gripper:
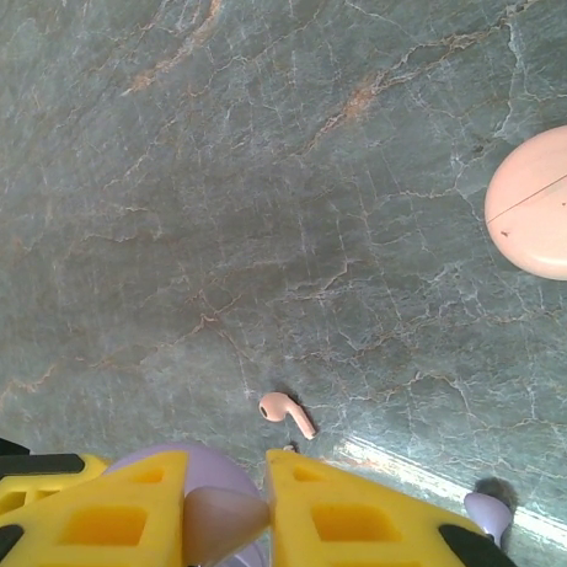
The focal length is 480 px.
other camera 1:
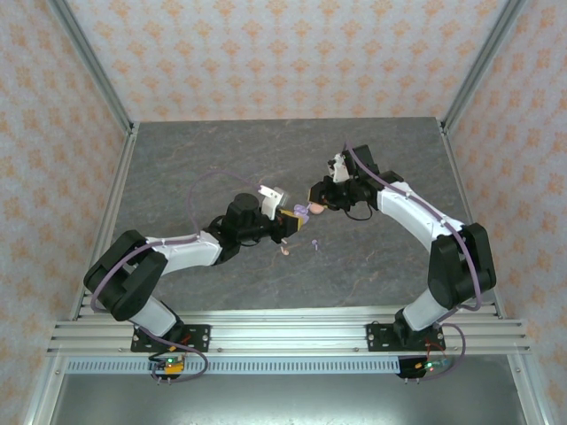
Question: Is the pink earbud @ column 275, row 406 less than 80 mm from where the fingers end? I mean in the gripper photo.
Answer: no

